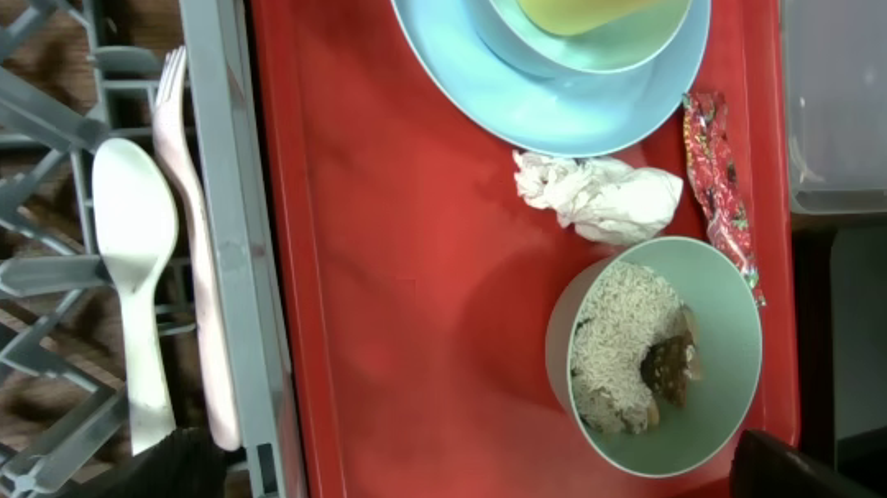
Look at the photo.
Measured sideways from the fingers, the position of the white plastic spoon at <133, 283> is 12 cm to the left.
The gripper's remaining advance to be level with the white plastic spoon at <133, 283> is 10 cm.
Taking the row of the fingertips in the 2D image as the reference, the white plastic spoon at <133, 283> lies above it.
